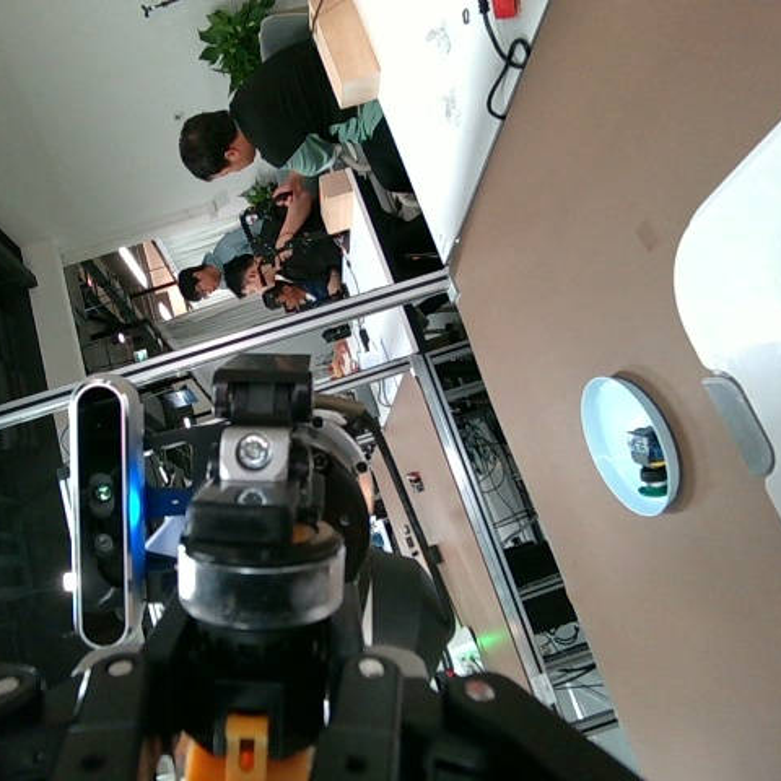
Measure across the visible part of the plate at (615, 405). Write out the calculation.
Physical span: about 18.0 cm
Edges: (598, 378), (663, 509)
Span in pixels = sqrt((663 - 598)^2 + (509 - 378)^2) = 146 px
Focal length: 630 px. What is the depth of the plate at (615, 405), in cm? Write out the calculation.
Distance = focal length * physical span / span in pixels = 630 * 18.0 / 146 = 77.7 cm
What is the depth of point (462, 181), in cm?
111.0
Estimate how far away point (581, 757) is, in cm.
9.3
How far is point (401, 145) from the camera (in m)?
1.41
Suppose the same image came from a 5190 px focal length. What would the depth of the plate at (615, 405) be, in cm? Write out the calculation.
Distance = focal length * physical span / span in pixels = 5190 * 18.0 / 146 = 639.9 cm
